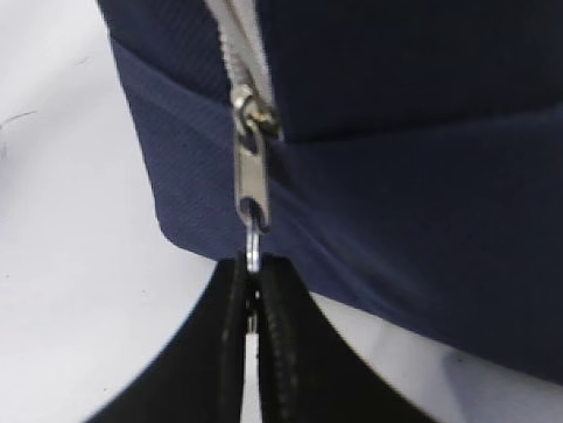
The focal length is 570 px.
Behind the point at (176, 62), at a greater camera distance, sits the point at (77, 256), by 110 mm.
The z-distance from the camera to the point at (282, 316) is 94 mm.
The segment joining the point at (511, 362) and the point at (75, 307) has a length of 148 mm.
Of the point at (75, 307) and the point at (560, 281), the one nearer the lens is the point at (560, 281).
The camera is separated from the point at (511, 362) by 155 mm.
The distance between the lens and the point at (550, 203) is 105 mm.
